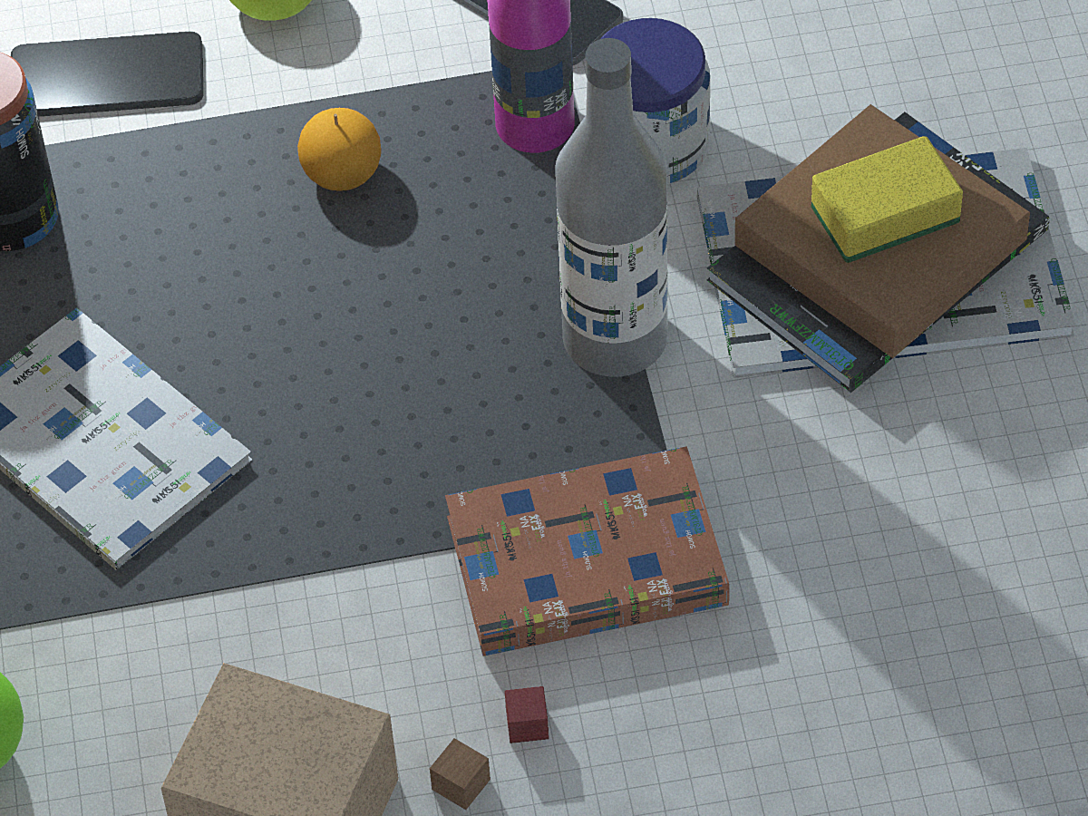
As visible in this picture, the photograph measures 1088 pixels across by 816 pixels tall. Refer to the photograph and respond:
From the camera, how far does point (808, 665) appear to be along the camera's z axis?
7.795 ft

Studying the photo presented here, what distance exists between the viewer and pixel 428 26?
8.954ft

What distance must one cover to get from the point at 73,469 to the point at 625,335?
0.399 meters

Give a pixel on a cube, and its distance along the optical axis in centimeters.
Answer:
(526, 714), 232.9 centimeters

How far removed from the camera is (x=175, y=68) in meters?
2.701

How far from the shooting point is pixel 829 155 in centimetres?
256.1

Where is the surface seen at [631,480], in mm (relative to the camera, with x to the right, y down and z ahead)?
(61, 50, 2436)

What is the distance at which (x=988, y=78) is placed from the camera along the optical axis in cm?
268.0

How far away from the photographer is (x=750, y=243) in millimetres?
2537

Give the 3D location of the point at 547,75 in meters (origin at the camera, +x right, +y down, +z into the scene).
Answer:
(0.002, -0.243, 2.581)

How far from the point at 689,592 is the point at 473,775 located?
0.660 ft

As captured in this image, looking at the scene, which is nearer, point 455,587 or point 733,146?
point 455,587

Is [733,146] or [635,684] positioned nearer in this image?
[635,684]

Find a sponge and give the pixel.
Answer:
[886, 199]

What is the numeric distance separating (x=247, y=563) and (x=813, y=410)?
41.5 centimetres

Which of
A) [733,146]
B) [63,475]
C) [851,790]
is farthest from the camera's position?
[733,146]

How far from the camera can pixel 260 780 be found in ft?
7.347

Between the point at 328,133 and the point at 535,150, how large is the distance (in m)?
0.162

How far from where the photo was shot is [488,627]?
7.769 feet
